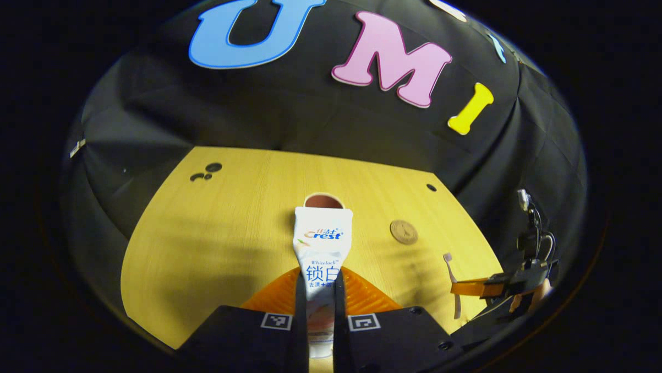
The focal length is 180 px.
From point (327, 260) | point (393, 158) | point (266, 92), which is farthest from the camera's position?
point (393, 158)

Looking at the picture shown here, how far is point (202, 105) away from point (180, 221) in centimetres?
35.4

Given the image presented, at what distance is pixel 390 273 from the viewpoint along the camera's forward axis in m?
0.320

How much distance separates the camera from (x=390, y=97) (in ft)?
1.449

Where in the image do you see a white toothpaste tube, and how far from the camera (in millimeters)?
[322,244], 125 millimeters

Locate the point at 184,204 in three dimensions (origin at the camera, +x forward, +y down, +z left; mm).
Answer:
(307, 43, 344)

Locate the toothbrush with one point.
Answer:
(450, 276)

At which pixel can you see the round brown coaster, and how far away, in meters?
(404, 232), 0.428 meters

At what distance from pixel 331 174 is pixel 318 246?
440mm

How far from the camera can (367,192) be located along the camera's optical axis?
0.531 m

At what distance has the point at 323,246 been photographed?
12.4cm

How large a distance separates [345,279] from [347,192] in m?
0.397

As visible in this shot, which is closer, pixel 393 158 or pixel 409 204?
pixel 409 204

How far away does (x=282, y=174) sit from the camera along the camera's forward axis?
1.614 ft

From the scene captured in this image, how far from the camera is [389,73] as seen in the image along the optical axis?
37.4 centimetres

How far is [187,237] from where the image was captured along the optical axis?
25.2 centimetres

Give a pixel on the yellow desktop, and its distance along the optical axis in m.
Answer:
[218, 238], 0.278 m

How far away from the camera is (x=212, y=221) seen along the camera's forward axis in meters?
0.303

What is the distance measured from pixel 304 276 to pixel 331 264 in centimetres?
2.2

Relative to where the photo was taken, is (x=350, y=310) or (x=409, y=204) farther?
(x=409, y=204)

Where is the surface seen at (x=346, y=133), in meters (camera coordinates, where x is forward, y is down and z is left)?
(0.541, -0.192, -0.052)

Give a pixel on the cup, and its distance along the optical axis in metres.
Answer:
(323, 199), 0.330 metres
